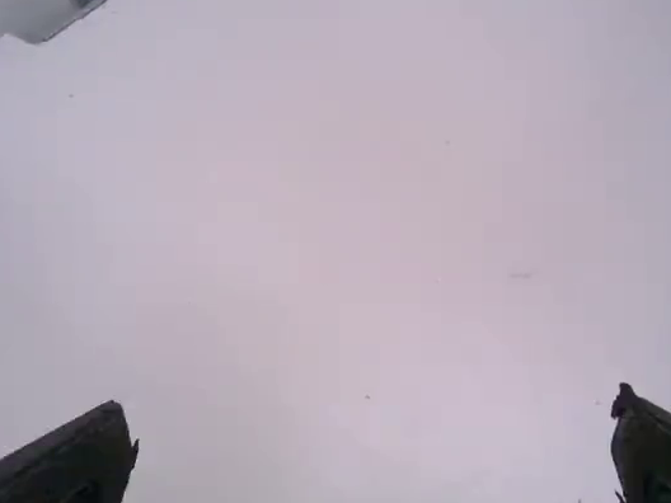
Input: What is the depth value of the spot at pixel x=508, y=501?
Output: 19.5 cm
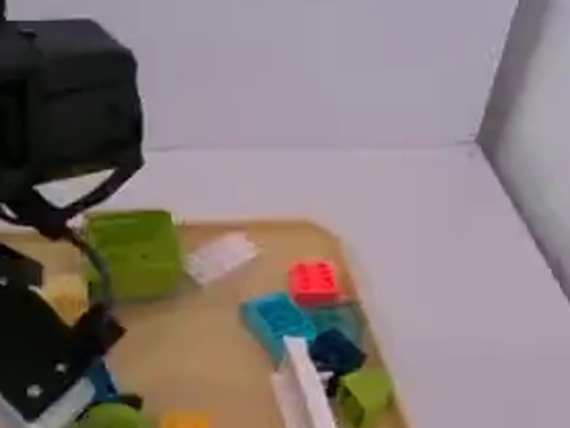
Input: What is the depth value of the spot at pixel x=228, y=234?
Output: 67.2 cm
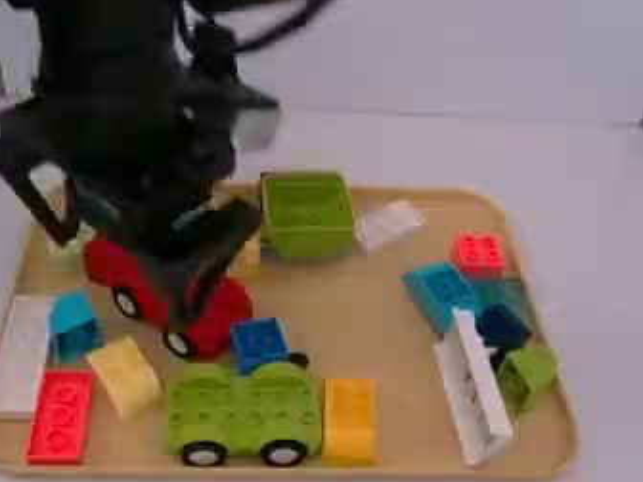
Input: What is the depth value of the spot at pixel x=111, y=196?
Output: 32.1 cm
